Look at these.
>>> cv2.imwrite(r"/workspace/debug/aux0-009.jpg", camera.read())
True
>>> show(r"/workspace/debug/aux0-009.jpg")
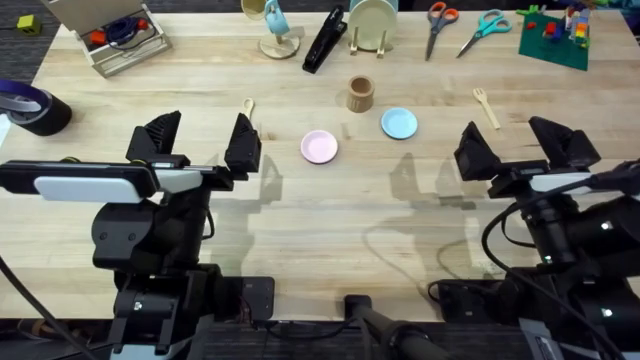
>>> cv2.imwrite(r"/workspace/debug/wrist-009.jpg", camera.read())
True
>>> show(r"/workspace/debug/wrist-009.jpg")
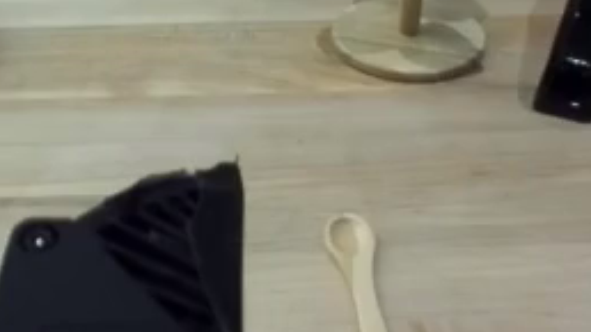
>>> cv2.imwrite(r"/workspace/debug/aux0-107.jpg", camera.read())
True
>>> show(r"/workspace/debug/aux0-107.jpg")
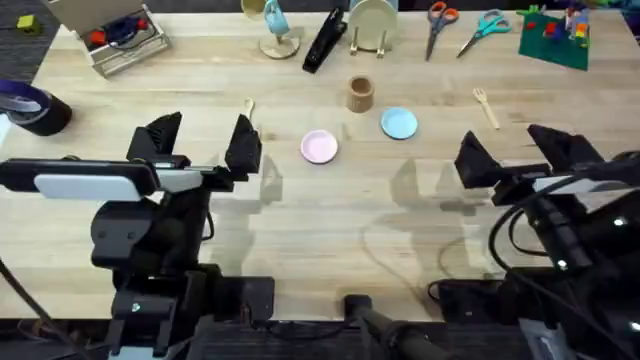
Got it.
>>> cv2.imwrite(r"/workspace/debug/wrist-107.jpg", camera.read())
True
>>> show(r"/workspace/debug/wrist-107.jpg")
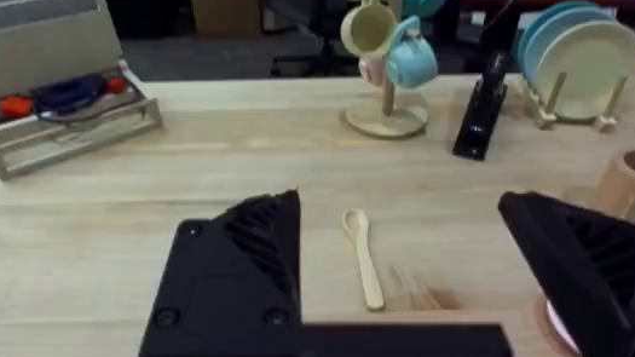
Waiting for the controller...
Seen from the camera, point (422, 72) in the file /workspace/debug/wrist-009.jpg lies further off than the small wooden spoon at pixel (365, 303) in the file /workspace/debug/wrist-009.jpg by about 14 centimetres.
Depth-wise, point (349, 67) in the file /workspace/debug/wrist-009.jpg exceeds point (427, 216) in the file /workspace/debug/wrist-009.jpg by 11 centimetres.
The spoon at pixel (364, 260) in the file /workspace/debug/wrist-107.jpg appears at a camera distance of 38 centimetres.
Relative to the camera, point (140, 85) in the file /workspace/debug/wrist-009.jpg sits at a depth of 52 centimetres.
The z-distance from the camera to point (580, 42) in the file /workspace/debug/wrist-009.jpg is 50 centimetres.
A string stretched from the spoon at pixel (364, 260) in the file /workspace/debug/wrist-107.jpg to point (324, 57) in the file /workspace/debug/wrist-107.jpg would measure 215 centimetres.
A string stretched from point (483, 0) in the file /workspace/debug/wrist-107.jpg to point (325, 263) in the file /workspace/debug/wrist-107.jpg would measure 124 centimetres.
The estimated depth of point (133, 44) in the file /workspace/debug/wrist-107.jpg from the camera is 281 centimetres.
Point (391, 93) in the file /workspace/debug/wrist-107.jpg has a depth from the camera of 53 centimetres.
